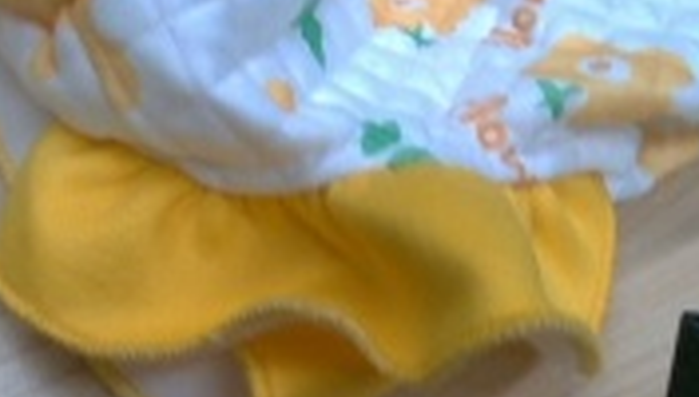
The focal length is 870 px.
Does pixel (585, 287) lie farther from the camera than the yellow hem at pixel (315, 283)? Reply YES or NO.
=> YES
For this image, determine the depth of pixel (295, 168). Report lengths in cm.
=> 13.3
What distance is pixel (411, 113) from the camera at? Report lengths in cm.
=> 14.9
